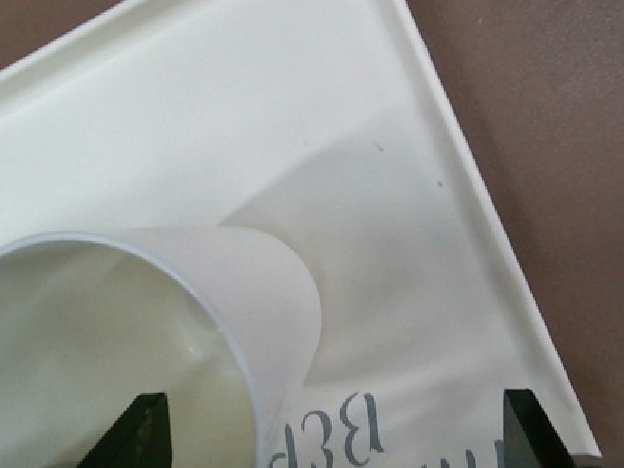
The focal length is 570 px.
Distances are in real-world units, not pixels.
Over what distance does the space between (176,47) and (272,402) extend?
122 millimetres

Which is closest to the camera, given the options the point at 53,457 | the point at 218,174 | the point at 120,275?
the point at 53,457

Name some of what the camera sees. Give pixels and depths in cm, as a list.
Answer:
- cream bear-printed tray (269, 60): 18.4 cm

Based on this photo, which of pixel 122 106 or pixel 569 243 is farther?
pixel 122 106

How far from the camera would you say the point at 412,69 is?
0.168m

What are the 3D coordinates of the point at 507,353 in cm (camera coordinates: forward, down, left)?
(17.6, 3.8, -6.2)

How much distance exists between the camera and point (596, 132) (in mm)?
160

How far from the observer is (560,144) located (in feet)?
0.538

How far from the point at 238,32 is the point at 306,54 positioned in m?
0.024

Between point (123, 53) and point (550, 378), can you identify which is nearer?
point (550, 378)

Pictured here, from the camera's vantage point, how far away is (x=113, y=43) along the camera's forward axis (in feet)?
0.641

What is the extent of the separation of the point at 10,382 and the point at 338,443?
0.335 feet

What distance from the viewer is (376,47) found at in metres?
0.173

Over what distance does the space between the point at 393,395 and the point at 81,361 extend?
0.312 feet

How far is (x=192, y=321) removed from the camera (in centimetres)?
20.0

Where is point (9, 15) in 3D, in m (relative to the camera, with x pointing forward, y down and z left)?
(0.211, -0.079, 0.109)

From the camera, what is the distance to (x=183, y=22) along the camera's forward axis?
0.622 feet

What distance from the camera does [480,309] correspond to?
17.6cm
